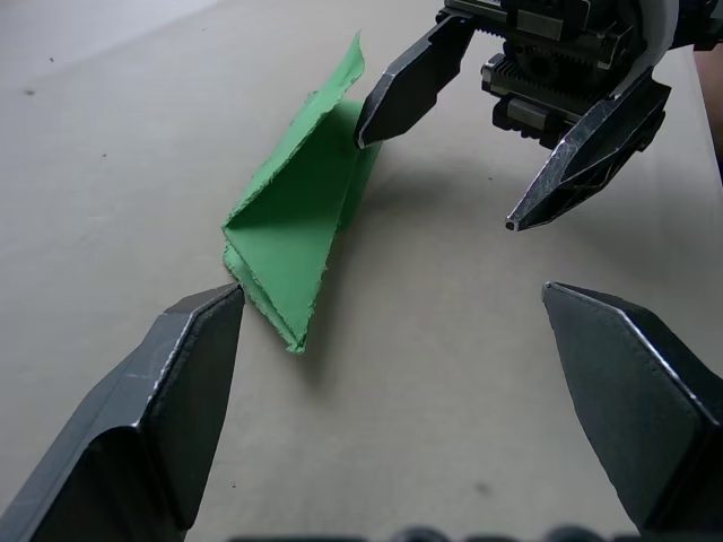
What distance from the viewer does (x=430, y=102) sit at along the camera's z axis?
20.0 centimetres

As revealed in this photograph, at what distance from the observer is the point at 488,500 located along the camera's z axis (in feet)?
0.437

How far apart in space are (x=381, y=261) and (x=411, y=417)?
0.208ft

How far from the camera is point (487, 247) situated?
0.202m

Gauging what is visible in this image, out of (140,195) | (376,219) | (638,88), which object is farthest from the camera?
(376,219)

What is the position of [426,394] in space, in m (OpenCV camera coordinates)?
(0.022, 0.042, 0.149)

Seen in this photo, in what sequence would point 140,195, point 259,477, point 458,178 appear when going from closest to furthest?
point 259,477
point 140,195
point 458,178

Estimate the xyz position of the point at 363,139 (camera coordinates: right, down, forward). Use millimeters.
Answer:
(1, -52, 179)

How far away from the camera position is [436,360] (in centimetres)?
15.9

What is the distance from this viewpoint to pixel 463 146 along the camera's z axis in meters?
0.243

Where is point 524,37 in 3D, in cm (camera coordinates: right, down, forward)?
(6.4, -9.1, 17.3)

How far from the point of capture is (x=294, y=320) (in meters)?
0.132

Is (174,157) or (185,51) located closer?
(174,157)

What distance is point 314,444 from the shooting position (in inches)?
5.06

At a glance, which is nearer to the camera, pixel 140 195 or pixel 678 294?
pixel 140 195

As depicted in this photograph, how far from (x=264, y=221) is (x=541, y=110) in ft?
0.401

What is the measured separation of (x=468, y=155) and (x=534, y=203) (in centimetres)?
11.4

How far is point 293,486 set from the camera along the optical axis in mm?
120

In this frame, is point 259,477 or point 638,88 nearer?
point 259,477

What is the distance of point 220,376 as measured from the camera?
85 mm

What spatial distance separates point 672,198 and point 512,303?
0.161 m

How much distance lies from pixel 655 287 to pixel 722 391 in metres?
0.181

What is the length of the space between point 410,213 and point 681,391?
149mm
